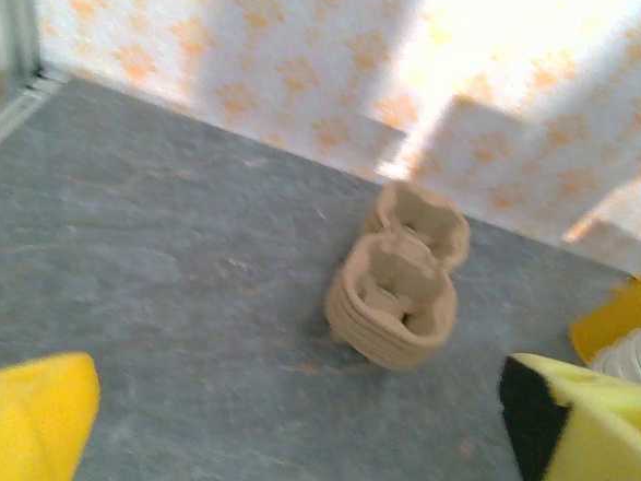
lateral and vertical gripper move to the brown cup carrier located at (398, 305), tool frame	right 10.2 centimeters; down 18.9 centimeters
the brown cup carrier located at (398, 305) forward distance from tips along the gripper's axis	27.7 centimeters
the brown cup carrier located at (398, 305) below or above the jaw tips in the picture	above
